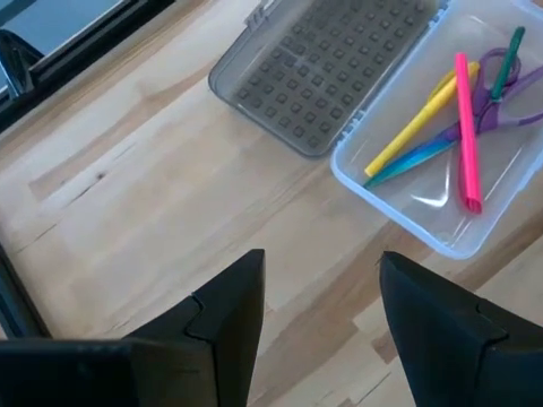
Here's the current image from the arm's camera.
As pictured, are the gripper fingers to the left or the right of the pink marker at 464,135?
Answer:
Left.
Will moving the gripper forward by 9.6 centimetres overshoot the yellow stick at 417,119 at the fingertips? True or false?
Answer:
False.
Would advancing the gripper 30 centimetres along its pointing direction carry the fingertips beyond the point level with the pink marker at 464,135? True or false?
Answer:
True.
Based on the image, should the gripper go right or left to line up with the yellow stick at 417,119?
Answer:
Right.
